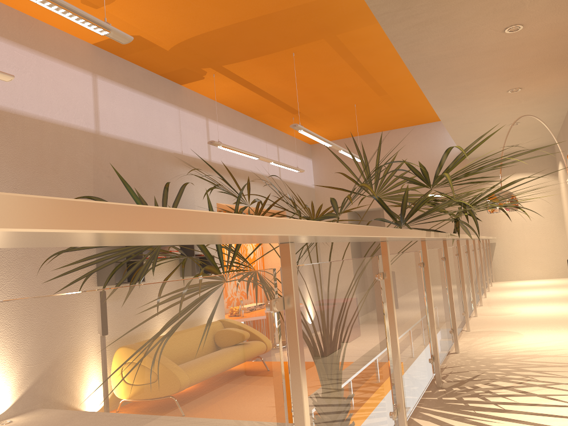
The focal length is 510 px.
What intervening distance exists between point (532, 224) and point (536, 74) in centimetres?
531

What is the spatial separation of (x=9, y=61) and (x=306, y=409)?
4945 mm

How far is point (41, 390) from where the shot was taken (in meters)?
0.60

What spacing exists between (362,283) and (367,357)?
0.26m

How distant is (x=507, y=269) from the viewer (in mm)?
10204

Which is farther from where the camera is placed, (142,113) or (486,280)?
(486,280)

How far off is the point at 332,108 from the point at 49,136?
5.35 meters

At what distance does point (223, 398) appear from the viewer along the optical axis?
95 cm

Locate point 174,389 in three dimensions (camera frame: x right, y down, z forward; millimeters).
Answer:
(-177, 287, 825)

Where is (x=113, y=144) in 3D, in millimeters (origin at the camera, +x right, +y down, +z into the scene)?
(-2026, -814, 6022)

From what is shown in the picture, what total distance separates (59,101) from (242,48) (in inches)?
89.6

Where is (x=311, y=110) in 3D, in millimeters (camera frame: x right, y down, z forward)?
(503, -1886, 9289)

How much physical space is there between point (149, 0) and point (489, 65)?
3476 mm

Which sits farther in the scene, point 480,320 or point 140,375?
point 480,320

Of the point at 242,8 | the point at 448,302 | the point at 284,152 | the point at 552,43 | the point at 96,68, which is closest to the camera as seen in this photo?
the point at 448,302

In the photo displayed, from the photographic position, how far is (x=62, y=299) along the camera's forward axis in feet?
2.11

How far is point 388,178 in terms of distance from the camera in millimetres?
3874

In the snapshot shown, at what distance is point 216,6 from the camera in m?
5.27

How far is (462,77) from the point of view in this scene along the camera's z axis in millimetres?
5428

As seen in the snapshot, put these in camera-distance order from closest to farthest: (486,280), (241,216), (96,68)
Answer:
(241,216), (96,68), (486,280)

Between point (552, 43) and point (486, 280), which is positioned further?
point (486, 280)

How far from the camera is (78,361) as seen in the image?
66 cm

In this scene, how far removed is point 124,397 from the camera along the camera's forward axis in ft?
2.36
